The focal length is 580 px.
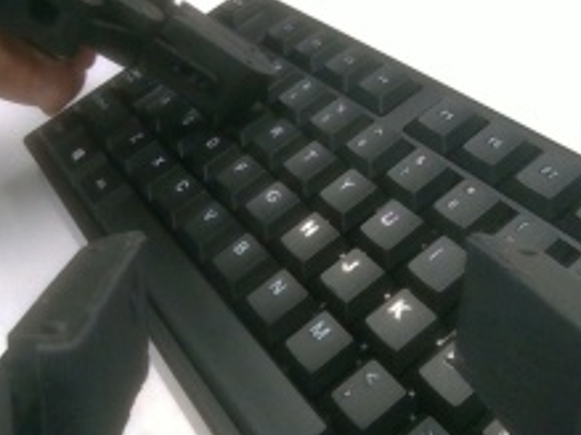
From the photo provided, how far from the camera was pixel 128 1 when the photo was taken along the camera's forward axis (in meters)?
0.177

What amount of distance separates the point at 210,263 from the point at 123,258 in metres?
0.089

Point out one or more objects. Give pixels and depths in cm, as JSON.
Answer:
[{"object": "keys", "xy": [314, 234], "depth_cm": 17.0}]

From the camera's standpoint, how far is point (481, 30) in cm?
24.8

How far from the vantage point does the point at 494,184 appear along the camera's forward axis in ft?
0.562

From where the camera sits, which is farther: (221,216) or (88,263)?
(221,216)

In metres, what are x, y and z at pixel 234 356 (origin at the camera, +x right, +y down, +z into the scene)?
(-0.015, 0.037, 0.154)

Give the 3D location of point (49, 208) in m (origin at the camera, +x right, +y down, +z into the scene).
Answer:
(-0.101, -0.004, 0.235)

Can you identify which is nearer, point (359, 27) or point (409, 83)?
point (409, 83)

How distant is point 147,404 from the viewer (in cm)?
17.0

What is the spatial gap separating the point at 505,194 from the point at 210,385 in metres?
0.098

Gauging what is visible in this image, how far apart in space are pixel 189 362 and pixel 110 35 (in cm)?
10.1

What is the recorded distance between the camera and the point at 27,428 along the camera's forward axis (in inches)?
2.58

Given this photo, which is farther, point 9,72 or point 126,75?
point 126,75

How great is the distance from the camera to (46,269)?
214 millimetres

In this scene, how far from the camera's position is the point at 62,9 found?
16.1 centimetres

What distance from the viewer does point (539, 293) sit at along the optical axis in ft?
0.262

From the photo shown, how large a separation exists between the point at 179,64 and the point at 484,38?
12.9 centimetres
